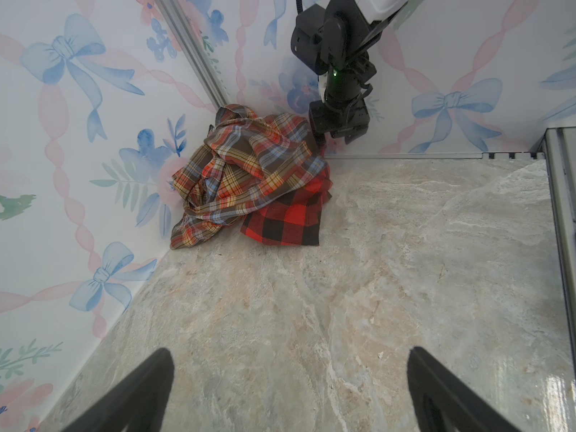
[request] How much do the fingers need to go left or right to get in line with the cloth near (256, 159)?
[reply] Left 5.9 cm.
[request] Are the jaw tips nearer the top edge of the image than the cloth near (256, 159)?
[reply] No.
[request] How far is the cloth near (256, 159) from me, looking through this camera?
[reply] 44.7 cm.
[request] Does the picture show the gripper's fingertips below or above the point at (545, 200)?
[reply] Below.
